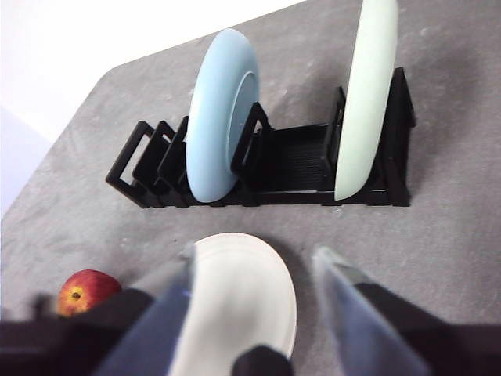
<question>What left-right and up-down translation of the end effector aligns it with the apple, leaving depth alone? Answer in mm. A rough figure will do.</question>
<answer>201 left, then 193 down</answer>
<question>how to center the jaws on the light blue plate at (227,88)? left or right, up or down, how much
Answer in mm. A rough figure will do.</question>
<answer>27 left, then 39 up</answer>
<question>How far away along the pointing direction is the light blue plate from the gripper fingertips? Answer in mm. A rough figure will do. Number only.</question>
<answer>225</answer>
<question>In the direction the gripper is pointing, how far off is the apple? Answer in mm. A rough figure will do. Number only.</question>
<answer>237</answer>
